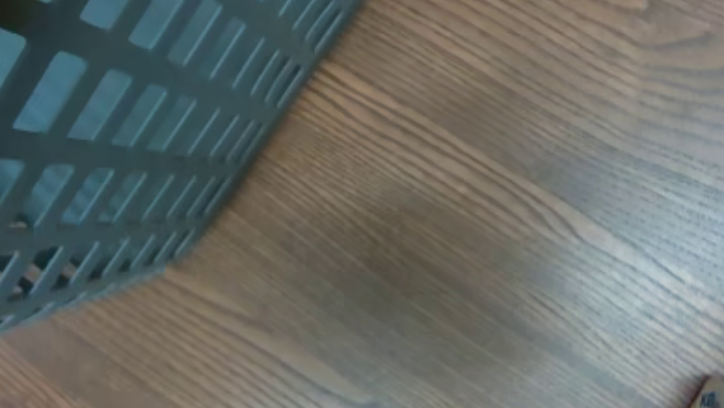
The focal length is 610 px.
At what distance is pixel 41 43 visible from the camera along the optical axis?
16.5 cm

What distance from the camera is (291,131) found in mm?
386

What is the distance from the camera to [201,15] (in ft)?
0.762

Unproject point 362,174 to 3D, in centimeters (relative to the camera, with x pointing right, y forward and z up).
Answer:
(0.1, 37.4, 1.8)

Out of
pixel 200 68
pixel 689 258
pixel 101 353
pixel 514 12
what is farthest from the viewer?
pixel 101 353

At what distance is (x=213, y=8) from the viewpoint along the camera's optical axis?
235 mm

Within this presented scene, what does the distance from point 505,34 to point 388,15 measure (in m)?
0.071

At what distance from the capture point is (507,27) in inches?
14.03

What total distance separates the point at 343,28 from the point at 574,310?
0.218 metres

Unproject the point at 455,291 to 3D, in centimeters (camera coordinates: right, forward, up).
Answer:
(5.6, 35.8, -5.3)

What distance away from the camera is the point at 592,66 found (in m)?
0.344

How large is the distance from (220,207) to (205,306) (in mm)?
65

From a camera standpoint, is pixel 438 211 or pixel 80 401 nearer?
pixel 438 211

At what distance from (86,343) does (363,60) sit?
265 millimetres

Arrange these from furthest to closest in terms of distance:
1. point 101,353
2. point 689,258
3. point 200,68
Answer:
point 101,353
point 689,258
point 200,68

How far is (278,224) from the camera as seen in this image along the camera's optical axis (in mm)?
386

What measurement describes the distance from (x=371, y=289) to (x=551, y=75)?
16.5cm

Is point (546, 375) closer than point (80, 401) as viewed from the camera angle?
Yes

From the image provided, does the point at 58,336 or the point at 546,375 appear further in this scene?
the point at 58,336

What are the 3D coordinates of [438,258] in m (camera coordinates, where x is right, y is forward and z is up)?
(0.046, 0.361, -0.033)

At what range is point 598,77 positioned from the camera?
0.343 m

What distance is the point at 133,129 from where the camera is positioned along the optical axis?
0.787ft

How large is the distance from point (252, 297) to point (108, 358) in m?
0.113
